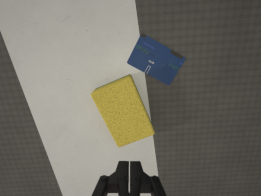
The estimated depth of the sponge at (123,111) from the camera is twenty-four centimetres.
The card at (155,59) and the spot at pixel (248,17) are sixteen centimetres apart.
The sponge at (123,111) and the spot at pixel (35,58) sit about seventeen centimetres from each other.
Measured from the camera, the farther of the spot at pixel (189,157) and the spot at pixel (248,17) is the spot at pixel (189,157).
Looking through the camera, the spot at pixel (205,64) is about twenty-five centimetres away.
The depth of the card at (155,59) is twenty-five centimetres.
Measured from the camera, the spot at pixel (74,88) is twenty-seven centimetres away.
